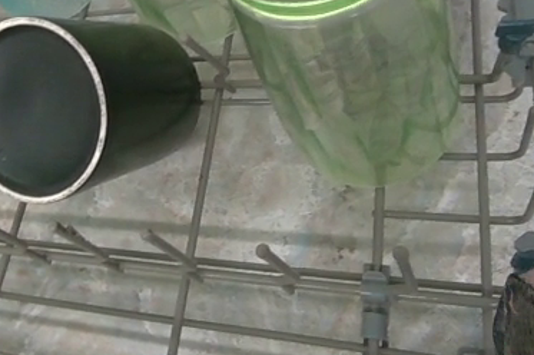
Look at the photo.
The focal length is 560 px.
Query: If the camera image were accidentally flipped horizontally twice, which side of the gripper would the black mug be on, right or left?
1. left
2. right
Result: 1
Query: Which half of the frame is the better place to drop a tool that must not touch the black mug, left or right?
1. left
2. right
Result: 2
